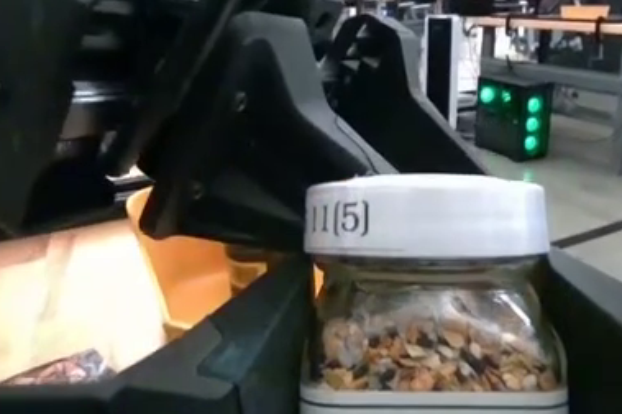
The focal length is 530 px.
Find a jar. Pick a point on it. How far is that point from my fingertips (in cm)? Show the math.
Where the fingertips would meet: pixel (416, 274), depth ≈ 10.9 cm
Jar: pixel (434, 385), depth ≈ 8.1 cm
Ahead = object depth − fingertip depth = 8.1 − 10.9 = -2.8 cm
Right of the fingertips ≈ 0.0 cm
Down from the fingertips ≈ 1.2 cm
Straight-line distance = √(ahead² + right² + down²) = √((-2.8)² + 0.0² + 1.2²) = 3.0 cm
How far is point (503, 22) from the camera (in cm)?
368.4
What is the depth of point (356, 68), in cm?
20.4
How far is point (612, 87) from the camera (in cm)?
326.4
